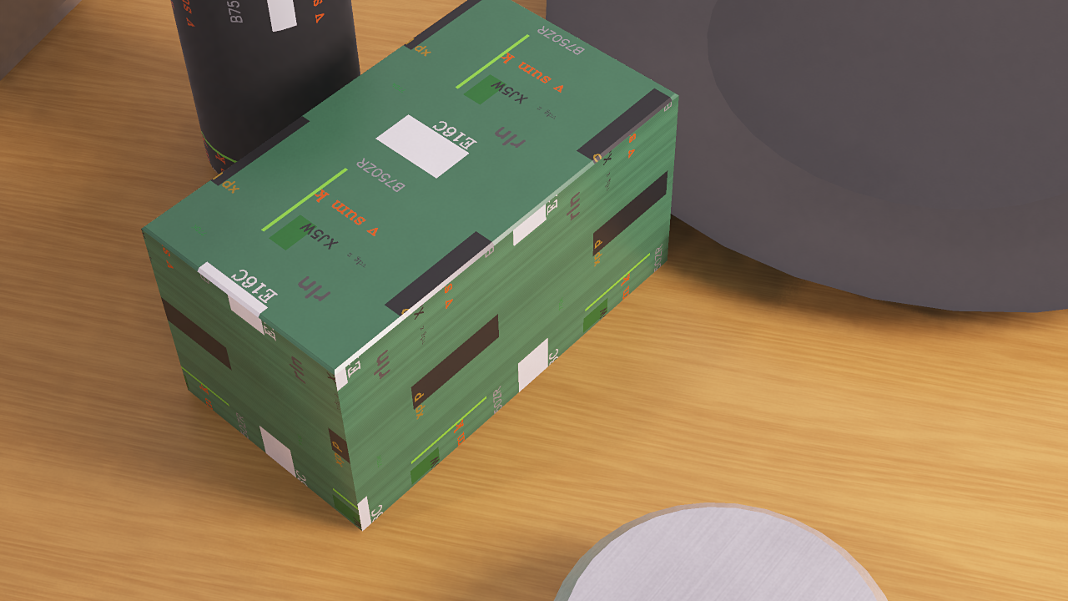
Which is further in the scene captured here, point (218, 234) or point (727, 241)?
point (727, 241)

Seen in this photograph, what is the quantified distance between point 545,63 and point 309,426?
12.3 cm

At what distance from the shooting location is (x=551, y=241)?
434 mm

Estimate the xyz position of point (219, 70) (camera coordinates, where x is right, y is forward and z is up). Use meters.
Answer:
(-0.093, 0.478, 0.068)

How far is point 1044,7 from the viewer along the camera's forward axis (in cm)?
57.0

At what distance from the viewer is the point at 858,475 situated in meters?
0.447

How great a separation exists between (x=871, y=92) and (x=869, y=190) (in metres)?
0.047

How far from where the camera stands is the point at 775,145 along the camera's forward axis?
52.6 cm

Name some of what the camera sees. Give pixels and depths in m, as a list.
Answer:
- box (417, 249): 0.410 m

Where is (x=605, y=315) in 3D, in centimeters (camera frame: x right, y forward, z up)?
(2.1, 48.6, -0.5)

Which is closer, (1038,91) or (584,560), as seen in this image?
(584,560)

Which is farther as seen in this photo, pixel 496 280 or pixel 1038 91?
pixel 1038 91

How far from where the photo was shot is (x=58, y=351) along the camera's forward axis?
18.91 inches

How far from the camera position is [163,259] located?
0.419 meters

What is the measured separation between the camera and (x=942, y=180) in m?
0.515

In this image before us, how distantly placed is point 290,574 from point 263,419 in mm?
42

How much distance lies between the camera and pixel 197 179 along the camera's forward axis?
526 mm

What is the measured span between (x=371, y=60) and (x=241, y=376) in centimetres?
16.9
